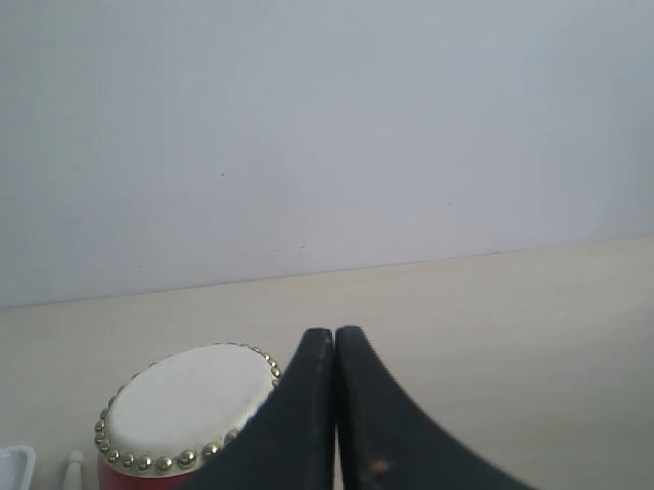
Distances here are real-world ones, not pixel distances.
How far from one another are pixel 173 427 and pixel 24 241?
500 millimetres

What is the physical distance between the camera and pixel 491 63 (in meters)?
0.589

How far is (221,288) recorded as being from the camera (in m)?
0.704

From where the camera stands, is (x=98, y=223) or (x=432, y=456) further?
(x=98, y=223)

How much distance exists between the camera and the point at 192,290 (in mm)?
711

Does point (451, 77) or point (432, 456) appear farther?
point (451, 77)

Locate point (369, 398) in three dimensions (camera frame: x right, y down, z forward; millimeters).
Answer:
(7, 29, 84)

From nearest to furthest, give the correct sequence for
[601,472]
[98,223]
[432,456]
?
[432,456] → [601,472] → [98,223]

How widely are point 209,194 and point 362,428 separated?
598mm

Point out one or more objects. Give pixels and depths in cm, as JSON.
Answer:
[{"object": "red drum", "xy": [185, 409], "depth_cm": 30.5}]

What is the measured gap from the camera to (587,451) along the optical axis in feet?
1.214

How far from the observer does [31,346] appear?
0.624 metres

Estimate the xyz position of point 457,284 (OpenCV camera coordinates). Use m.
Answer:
(0.165, 0.072, 0.630)

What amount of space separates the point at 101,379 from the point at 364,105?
42.5 cm

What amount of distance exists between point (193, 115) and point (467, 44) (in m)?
0.331

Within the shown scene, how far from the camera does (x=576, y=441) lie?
38.0cm

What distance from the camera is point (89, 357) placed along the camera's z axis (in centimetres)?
58.2

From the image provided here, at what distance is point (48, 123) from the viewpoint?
2.003 ft
